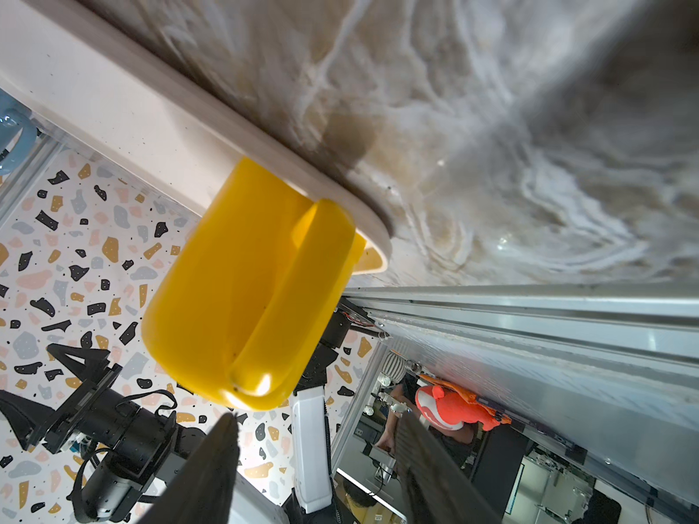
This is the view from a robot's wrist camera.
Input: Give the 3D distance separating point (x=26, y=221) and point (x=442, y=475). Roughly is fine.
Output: The distance is about 40 in.
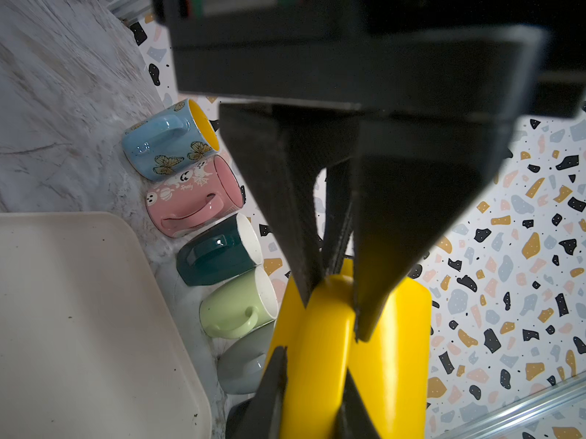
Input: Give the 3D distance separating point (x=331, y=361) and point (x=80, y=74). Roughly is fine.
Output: The distance is about 19 in.
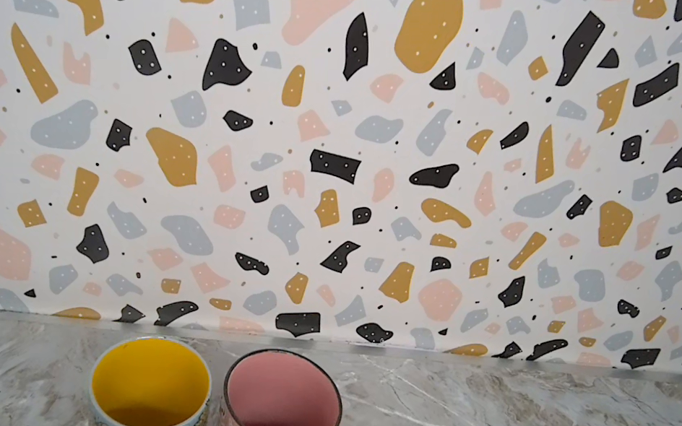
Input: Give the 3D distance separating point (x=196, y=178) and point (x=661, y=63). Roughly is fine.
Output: The distance is about 18 in.
